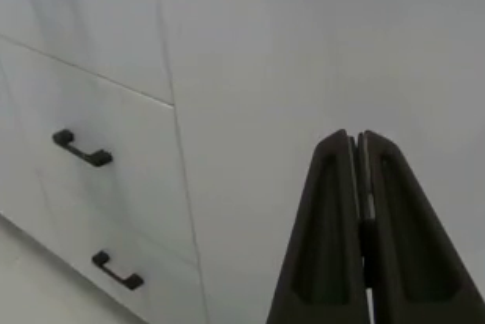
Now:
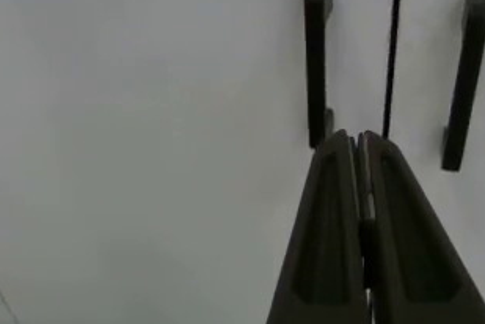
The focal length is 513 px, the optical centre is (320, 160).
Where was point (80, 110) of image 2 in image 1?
[317, 123]
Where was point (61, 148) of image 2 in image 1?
[290, 151]
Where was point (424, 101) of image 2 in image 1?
out of view
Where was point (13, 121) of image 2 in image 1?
[258, 119]
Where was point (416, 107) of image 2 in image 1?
out of view
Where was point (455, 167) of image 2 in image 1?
out of view
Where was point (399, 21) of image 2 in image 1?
out of view
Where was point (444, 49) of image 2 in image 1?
out of view
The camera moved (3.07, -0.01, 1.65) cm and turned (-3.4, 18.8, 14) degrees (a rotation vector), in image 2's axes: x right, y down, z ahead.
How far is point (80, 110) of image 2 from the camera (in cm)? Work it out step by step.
In image 1: (317, 123)
Lens distortion: small
Corrected for the turn = (317, 123) rotated by (3.4, -18.8, -14) degrees = (129, 113)
Disparity in x = 129 − 80 = 49 px
Pixels from centre = 129 − 320 = -191 px
Depth = (focal length × move right − pixels from centre × move ahead) ÷ disparity = (513 × 3.07 − (-191) × 1.65) ÷ 49 = (1574.91 − (-315.15)) ÷ 49 = 1890.06 ÷ 49 = 38.6 cm
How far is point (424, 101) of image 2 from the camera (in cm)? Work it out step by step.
In image 1: out of view, so can't triangulate
Estimated depth ≈ 31.4 cm
